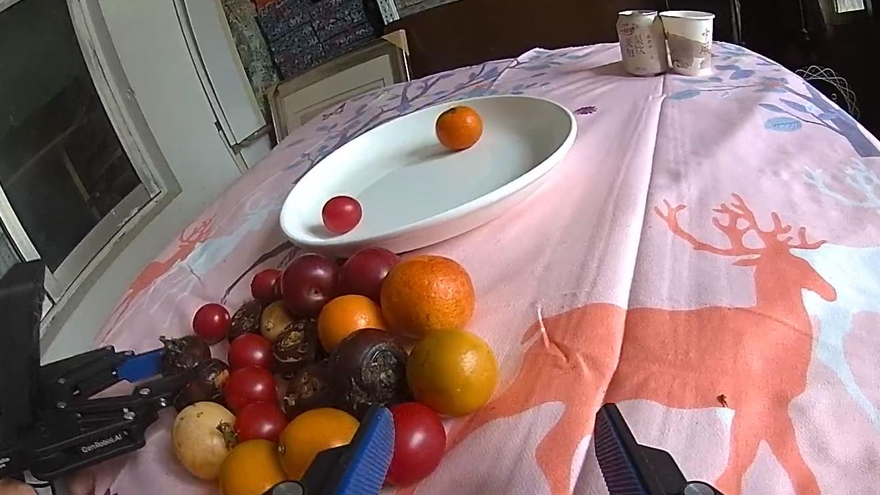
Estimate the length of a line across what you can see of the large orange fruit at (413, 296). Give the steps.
True size: about 4.5 cm
Endpoints: (381, 304), (472, 284)
Apparent size = sqrt((472 - 381)^2 + (304 - 284)^2) = 93 px
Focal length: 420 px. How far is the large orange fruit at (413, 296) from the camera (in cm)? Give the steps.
Distance from the camera = focal length * true size / apparent size = 420 * 4.5 / 93 = 20.3 cm
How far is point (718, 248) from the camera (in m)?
0.20
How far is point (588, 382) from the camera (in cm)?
16.5
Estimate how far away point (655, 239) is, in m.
0.22
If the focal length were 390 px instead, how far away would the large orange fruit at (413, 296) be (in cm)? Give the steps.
Distance from the camera = focal length * true size / apparent size = 390 * 4.5 / 93 = 18.9 cm
